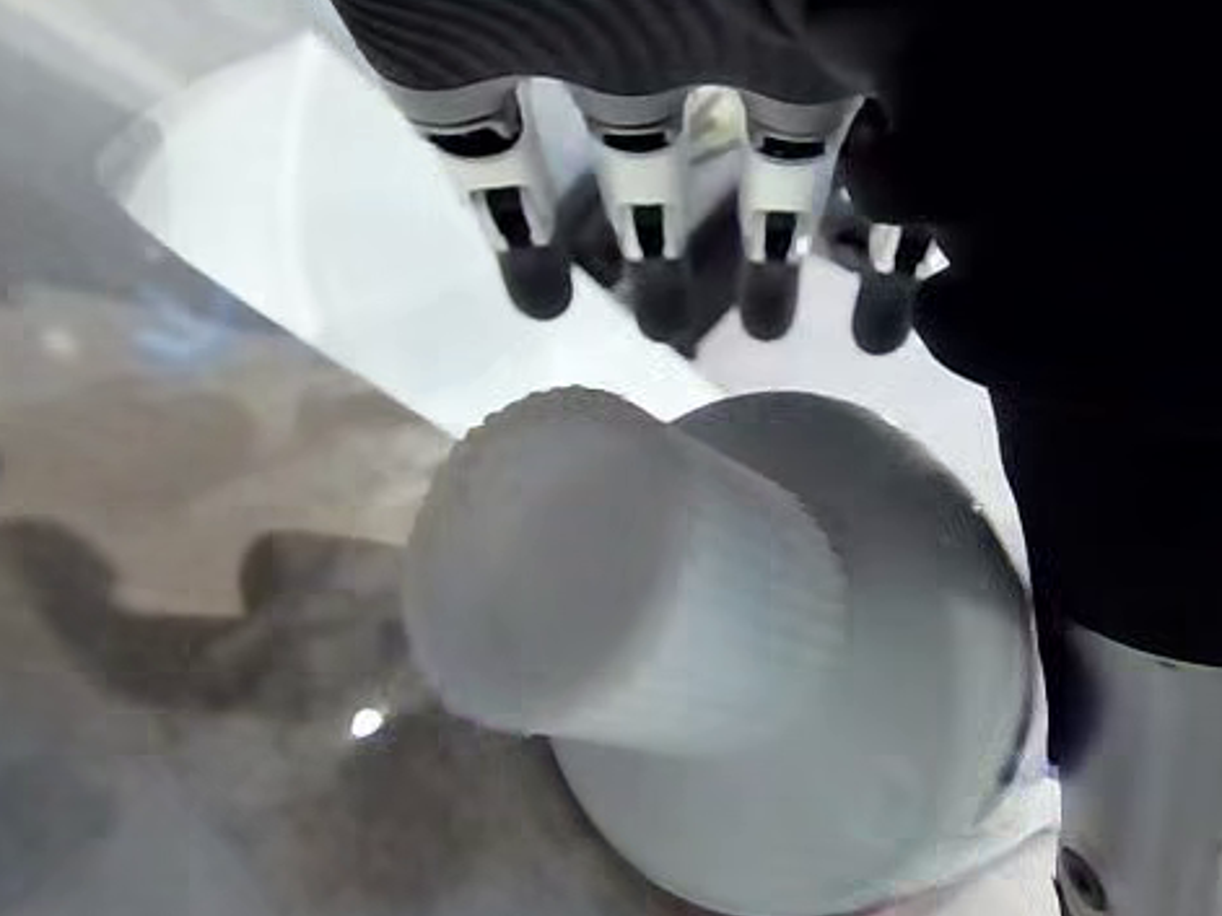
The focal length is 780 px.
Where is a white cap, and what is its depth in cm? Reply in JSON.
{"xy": [616, 587], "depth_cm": 5.4}
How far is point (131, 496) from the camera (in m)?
0.075
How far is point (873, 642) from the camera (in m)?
0.066
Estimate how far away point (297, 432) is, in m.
0.103
